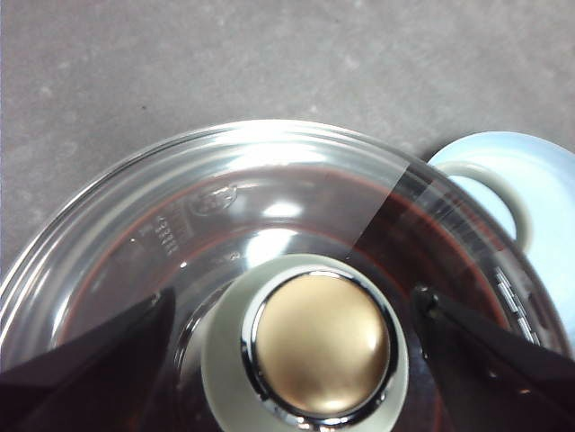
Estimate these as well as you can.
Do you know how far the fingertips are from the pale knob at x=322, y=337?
17 millimeters

